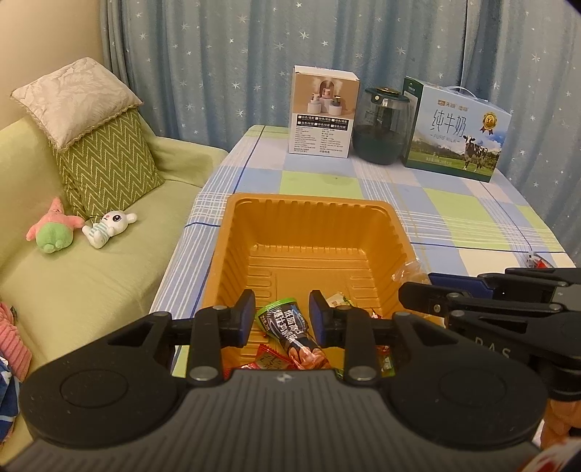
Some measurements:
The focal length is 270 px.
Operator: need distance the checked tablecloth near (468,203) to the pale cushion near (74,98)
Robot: about 124.8 centimetres
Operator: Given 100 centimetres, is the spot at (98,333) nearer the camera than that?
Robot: yes
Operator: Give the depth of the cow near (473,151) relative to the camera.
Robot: about 53.2 centimetres
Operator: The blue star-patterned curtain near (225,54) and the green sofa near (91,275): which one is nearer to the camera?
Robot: the green sofa
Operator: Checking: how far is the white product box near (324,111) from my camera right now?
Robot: about 52.4 centimetres
